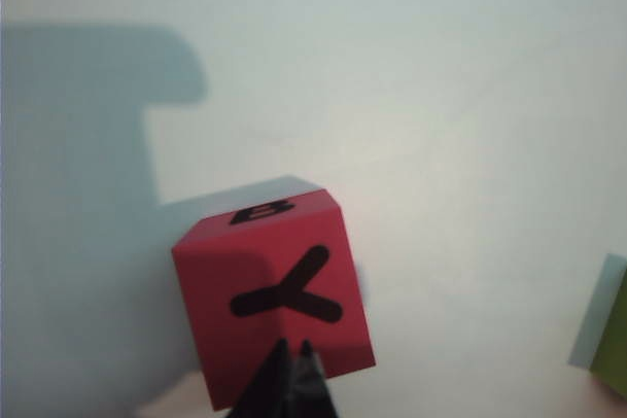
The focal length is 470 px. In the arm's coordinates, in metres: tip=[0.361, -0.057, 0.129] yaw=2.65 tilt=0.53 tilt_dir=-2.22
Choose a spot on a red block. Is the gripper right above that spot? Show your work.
Red block: pixel (266, 271)
Spot straight below the gripper: (293, 302)
Error right in the image ≈ -0.008 m
Error up in the image ≈ 0.009 m
Image right, in the arm's axes = (cos(yaw), sin(yaw)) = (cos(2.65), sin(2.65)) = (-0.882, 0.472)
Image up, in the arm's axes = (-sin(yaw), cos(yaw)) = (-0.472, -0.882)
Move = error right × image right + error up × image up = -0.008 × (-0.882, 0.472) + 0.009 × (-0.472, -0.882) = (0.003, -0.012) m
New position = tip + move = (0.361, -0.057) + (0.003, -0.012) = (0.364, -0.069) m
Length of the move = √(0.003² + (-0.012)²) = 0.012 m
Lined up (within 0.02 m)? 0.012 < 0.02, so yes
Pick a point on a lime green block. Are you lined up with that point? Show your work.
Lime green block: pixel (625, 363)
Spot straight below the gripper: (293, 302)
Error right in the image ≈ 0.134 m
Error up in the image ≈ -0.036 m
Image right, in the arm's axes = (cos(yaw), sin(yaw)) = (cos(2.65), sin(2.65)) = (-0.882, 0.472)
Image up, in the arm's axes = (-sin(yaw), cos(yaw)) = (-0.472, -0.882)
Move = error right × image right + error up × image up = 0.134 × (-0.882, 0.472) + (-0.036) × (-0.472, -0.882) = (-0.101, 0.095) m
New position = tip + move = (0.361, -0.057) + (-0.101, 0.095) = (0.260, 0.038) m
Length of the move = √((-0.101)² + 0.095²) = 0.139 m
Lined up (within 0.02 m)? 0.139 ≥ 0.02, so no
